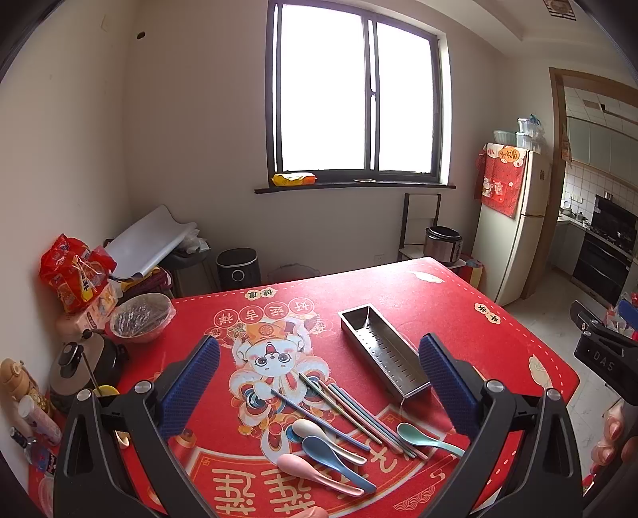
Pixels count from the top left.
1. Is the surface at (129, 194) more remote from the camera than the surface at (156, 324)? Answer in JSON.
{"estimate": true}
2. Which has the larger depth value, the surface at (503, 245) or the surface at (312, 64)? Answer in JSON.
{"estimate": "surface at (503, 245)"}
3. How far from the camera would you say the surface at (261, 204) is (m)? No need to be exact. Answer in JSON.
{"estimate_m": 1.4}
